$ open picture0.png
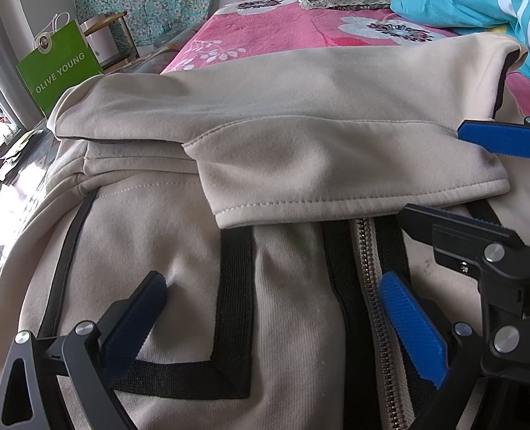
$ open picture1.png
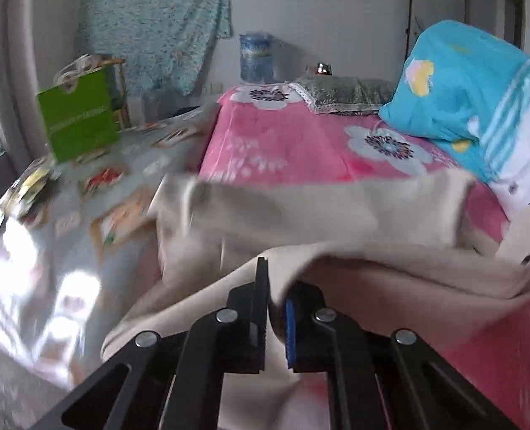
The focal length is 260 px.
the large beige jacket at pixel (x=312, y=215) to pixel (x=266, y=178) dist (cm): 12
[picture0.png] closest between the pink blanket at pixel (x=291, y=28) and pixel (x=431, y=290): pixel (x=431, y=290)
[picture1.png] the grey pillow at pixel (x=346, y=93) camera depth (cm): 64
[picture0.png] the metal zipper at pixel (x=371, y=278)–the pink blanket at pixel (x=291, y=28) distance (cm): 36
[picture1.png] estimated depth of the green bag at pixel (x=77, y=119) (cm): 50
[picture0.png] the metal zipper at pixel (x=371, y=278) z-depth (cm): 9
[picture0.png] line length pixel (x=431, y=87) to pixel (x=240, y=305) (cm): 16
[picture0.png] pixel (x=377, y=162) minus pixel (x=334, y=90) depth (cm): -3
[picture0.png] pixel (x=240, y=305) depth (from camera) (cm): 8
